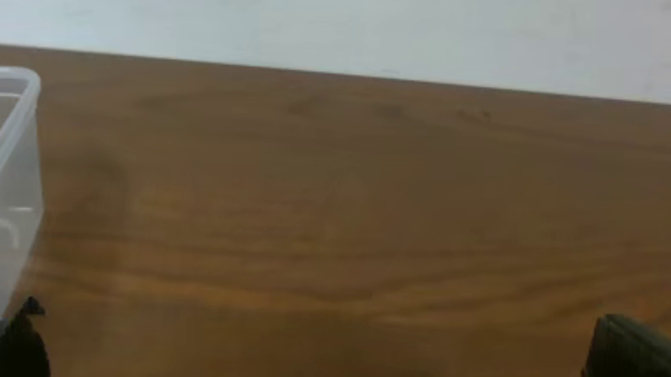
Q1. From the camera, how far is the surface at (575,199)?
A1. The camera is 46.0cm from the surface at (575,199).

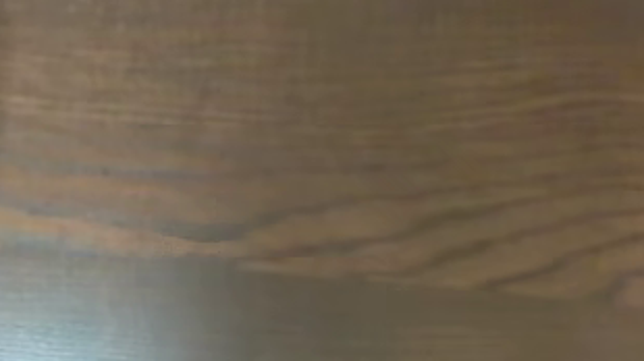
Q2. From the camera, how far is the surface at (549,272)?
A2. The camera is 41.7cm from the surface at (549,272).

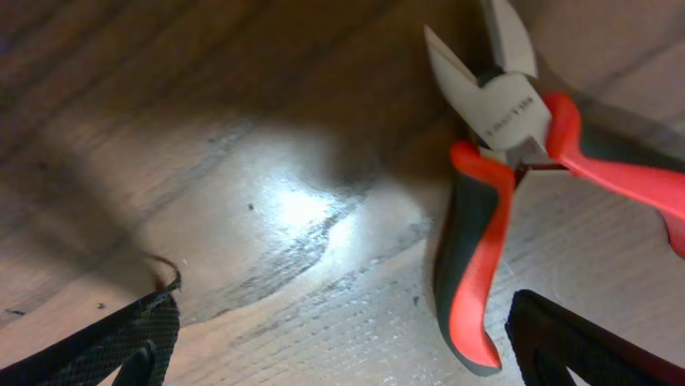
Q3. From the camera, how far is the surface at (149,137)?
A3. The camera is 7.1cm from the surface at (149,137).

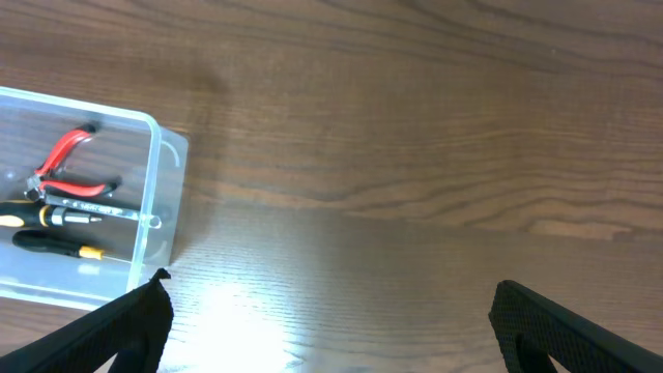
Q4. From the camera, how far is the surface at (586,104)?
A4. The camera is 39.4cm from the surface at (586,104).

